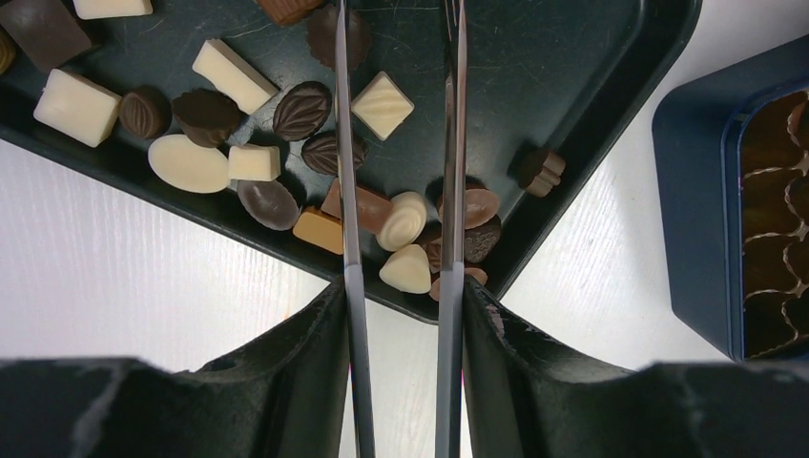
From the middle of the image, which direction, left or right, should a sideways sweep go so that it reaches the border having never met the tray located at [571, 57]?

left

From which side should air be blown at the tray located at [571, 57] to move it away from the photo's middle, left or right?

left

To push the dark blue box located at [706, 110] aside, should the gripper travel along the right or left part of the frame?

right

